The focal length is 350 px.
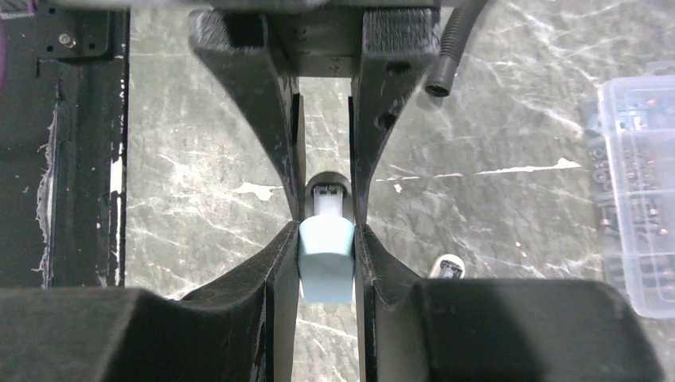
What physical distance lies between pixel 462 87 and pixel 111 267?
14.61 inches

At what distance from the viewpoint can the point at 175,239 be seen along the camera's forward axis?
0.316 metres

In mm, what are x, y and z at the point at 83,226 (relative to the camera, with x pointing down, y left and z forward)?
(34, 241, 315)

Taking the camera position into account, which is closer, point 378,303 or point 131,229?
point 378,303

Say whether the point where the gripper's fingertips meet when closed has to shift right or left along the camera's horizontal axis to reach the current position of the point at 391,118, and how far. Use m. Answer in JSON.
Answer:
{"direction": "right", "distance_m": 0.024}

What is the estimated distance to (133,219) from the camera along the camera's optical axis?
12.54 inches

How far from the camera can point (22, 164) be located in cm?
32.0

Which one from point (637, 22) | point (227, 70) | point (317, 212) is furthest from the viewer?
point (637, 22)

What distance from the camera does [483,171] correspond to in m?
0.328

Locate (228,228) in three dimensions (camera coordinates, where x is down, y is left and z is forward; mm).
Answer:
(36, 107, 318)

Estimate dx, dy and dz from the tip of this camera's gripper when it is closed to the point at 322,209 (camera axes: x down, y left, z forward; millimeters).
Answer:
(-9, 4, 18)

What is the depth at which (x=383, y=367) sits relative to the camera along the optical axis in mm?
64

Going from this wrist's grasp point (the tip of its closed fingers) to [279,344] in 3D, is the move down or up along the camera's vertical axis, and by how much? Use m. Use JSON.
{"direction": "down", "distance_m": 0.022}

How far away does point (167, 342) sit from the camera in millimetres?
41

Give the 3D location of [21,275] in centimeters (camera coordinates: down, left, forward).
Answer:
(7.7, 28.7, 30.5)

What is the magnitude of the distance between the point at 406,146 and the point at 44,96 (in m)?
0.353

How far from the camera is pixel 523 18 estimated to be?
0.352m

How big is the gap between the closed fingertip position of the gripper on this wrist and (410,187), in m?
0.190

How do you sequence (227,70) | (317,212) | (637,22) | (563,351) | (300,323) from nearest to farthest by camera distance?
(563,351) → (227,70) → (317,212) → (300,323) → (637,22)

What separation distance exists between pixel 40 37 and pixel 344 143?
12.49 inches

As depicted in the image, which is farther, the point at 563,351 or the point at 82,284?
the point at 82,284

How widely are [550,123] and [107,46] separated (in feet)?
1.446

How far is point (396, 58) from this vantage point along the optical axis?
0.314 feet

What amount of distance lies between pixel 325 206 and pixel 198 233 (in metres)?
0.196

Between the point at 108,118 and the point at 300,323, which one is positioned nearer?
the point at 300,323

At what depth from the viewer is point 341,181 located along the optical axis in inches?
7.21

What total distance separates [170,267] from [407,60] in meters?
0.298
